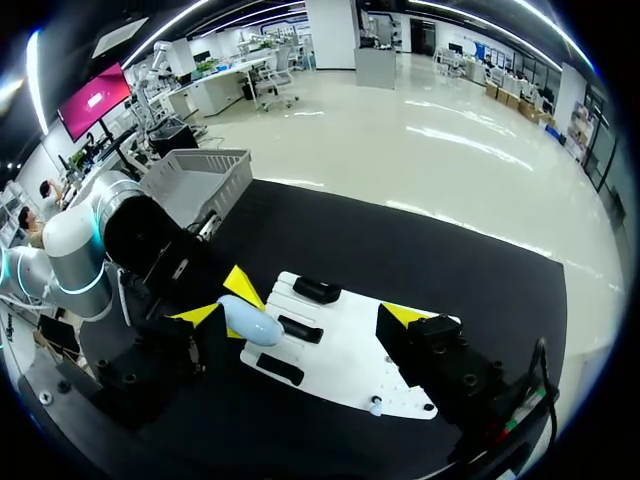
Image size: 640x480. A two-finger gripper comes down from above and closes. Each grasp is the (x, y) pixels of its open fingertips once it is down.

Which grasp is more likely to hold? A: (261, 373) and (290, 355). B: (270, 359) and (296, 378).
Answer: A

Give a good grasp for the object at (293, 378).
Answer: [[276, 382], [290, 355]]

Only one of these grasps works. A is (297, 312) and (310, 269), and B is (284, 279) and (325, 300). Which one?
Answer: A

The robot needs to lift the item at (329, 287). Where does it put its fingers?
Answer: [[312, 309], [323, 279]]

